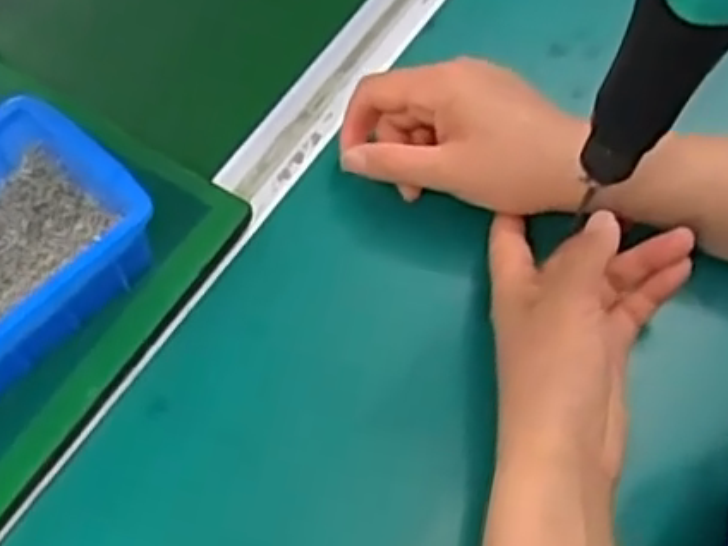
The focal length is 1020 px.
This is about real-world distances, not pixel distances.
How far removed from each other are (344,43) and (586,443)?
28.1 centimetres

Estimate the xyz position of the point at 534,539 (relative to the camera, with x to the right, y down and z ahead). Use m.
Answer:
(0.065, 0.103, 0.396)

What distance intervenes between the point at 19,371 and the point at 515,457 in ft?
0.744

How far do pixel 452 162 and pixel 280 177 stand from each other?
99 millimetres

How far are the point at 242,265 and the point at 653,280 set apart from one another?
19.6cm

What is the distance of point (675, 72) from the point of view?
37.6 centimetres

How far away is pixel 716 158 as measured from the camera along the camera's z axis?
48.9cm

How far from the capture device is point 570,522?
400 mm

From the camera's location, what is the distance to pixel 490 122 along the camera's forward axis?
1.584 feet

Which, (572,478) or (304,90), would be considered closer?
(572,478)

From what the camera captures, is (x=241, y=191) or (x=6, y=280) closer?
(x=6, y=280)

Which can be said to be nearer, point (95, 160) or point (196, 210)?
point (95, 160)

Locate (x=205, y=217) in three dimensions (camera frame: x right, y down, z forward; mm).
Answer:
(-81, -28, 511)

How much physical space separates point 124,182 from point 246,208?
0.072 meters

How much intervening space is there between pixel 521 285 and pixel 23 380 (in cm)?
23.2

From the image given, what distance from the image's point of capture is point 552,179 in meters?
0.489

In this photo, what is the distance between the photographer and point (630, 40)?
375 millimetres

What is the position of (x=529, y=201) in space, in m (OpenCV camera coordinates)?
(0.079, -0.034, 0.498)

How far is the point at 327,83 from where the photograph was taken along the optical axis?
56.2cm

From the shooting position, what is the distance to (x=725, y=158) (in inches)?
19.24

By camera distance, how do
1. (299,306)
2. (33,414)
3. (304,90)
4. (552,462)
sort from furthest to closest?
(304,90), (299,306), (33,414), (552,462)

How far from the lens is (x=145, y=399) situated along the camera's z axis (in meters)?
0.472

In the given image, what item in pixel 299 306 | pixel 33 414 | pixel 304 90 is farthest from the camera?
pixel 304 90
